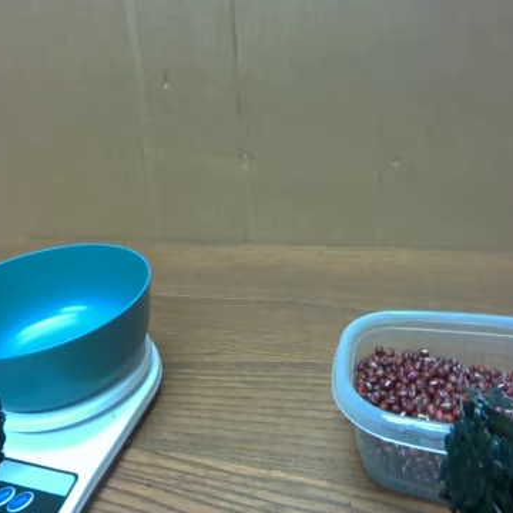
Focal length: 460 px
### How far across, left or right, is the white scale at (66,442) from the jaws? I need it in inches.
Around 4.5 inches left.

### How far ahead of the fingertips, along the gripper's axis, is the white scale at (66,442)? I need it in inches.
Close to 6.4 inches.

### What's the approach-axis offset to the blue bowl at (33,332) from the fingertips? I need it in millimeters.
That'd be 271 millimeters.

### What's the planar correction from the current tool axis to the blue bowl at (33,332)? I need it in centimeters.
Go 17.7 centimeters left and 16.2 centimeters down.

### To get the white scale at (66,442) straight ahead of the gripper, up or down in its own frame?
You'd move down.

